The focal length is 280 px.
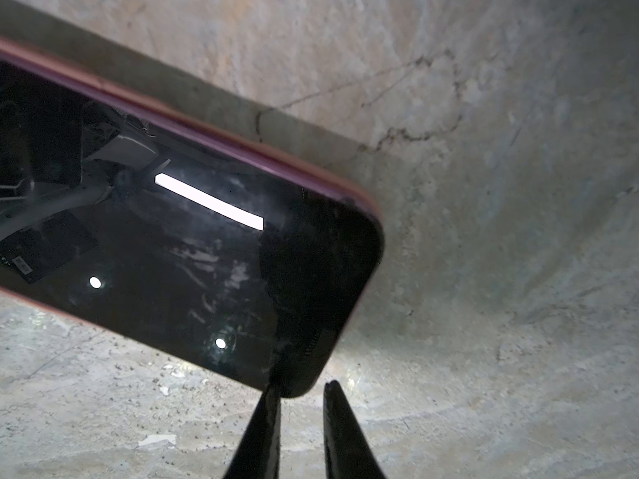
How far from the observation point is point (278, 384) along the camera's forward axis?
0.093 metres

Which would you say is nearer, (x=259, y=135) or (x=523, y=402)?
(x=259, y=135)

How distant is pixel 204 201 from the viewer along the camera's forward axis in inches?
2.73

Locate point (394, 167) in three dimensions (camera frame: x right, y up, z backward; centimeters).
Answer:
(2.1, 2.0, -8.2)

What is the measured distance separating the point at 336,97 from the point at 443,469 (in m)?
0.161

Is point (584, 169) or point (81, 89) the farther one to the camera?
point (584, 169)

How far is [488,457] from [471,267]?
0.097 meters

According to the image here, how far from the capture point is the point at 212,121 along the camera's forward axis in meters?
0.077

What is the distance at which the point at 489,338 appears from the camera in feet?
0.348

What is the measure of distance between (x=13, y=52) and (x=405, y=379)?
5.89 inches

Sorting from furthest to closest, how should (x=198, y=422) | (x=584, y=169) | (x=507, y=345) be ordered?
(x=198, y=422), (x=507, y=345), (x=584, y=169)

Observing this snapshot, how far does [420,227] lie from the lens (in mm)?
89

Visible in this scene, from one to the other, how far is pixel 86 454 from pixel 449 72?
0.733ft

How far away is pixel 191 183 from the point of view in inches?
2.66

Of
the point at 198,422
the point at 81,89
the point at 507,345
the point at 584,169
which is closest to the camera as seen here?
the point at 81,89

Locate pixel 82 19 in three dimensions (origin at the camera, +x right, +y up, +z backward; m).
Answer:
(-0.061, 0.053, -0.067)

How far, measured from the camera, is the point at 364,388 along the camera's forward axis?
117mm

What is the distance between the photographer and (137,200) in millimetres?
71

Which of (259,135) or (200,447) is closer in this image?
(259,135)

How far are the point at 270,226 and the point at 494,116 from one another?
65 mm

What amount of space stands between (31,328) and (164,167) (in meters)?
0.103

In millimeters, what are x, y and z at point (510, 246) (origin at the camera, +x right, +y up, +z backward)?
(59, -2, -92)

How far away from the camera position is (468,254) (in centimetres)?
9.3
